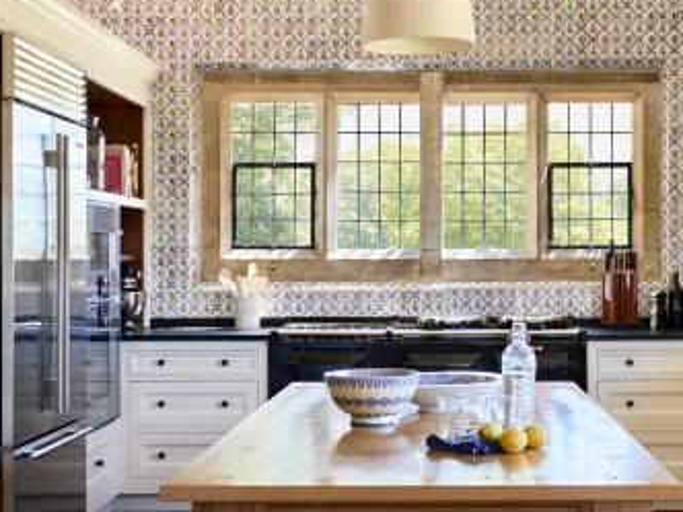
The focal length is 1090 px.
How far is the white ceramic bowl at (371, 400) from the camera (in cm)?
292.2
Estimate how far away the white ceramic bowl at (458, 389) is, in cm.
318.4
